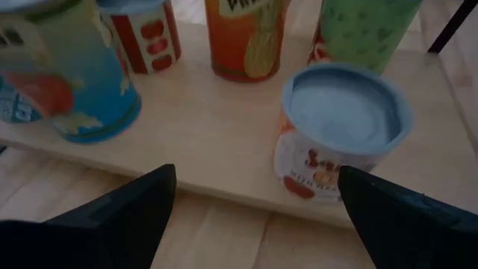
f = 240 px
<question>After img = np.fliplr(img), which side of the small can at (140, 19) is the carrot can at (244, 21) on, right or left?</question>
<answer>Left</answer>
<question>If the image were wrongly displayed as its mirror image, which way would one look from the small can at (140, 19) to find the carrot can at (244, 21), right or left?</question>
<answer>Left</answer>
